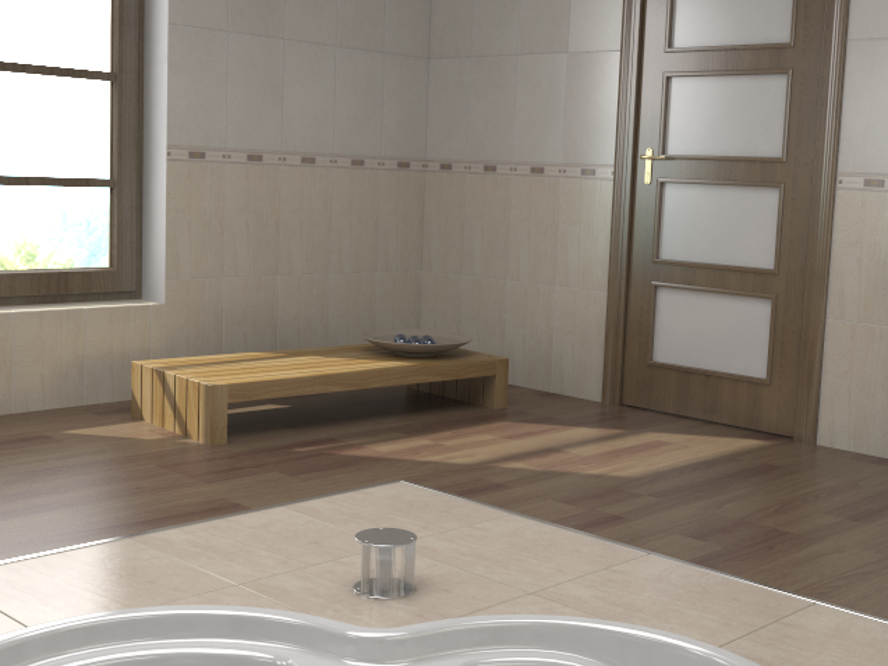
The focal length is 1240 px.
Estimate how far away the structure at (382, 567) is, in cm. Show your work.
Edge pixels: (386, 527), (386, 598)
Real size ≈ 17.3 cm
Size in the image = 598 - 527 = 71 px
Distance = focal length × real size / size in the image = 1240 × 17.3 / 71 = 302.1 cm
